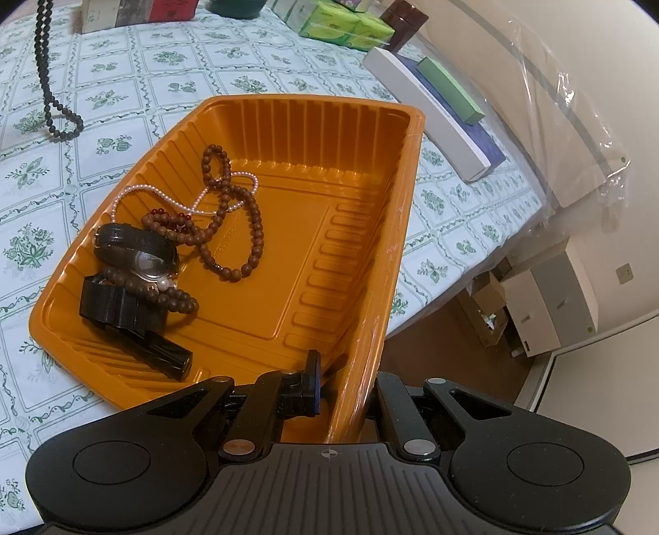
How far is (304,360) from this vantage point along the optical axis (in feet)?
0.552

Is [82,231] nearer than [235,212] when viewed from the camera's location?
Yes

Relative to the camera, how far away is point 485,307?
1166 mm

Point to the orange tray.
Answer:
[363,214]

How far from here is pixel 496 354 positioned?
122.3cm

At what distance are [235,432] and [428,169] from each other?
0.513 m

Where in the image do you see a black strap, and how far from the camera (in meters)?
(115, 307), 0.146 meters

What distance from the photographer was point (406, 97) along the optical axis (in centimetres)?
51.8

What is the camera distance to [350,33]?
526 millimetres

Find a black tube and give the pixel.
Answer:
[165,354]

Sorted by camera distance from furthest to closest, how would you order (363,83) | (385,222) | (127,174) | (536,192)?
1. (536,192)
2. (363,83)
3. (127,174)
4. (385,222)

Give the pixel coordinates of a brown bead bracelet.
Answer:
[161, 290]

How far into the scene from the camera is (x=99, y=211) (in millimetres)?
167

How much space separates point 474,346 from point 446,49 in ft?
4.784

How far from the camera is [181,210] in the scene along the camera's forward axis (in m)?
0.225

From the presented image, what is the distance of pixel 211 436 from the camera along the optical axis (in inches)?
2.57

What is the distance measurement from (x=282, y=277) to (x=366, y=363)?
0.379ft

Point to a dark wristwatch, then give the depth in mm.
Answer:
(138, 251), 166 mm

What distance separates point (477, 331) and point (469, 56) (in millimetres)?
1328

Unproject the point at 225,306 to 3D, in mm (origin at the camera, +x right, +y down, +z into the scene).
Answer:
(-70, 14, 200)

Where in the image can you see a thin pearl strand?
(173, 202)

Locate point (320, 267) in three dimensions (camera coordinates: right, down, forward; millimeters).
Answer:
(-5, -12, 200)
